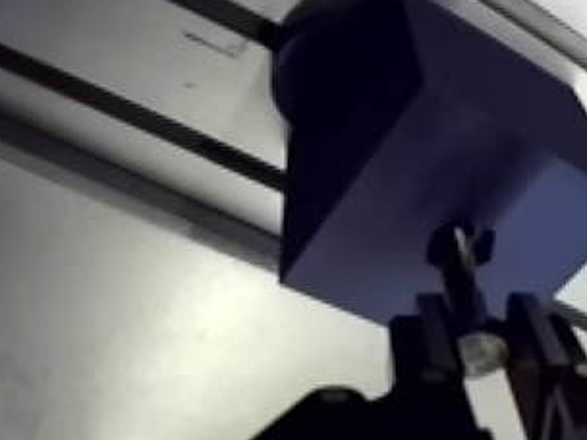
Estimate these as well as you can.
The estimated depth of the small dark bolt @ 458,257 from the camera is 18.7 centimeters.
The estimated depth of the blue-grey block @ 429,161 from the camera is 18.2 centimeters.
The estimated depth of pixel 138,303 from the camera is 29.8 centimeters.
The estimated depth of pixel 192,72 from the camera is 24.7 centimeters.
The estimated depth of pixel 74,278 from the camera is 29.1 centimeters.
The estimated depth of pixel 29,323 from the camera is 30.7 centimeters.
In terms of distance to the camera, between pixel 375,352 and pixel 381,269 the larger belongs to pixel 375,352.
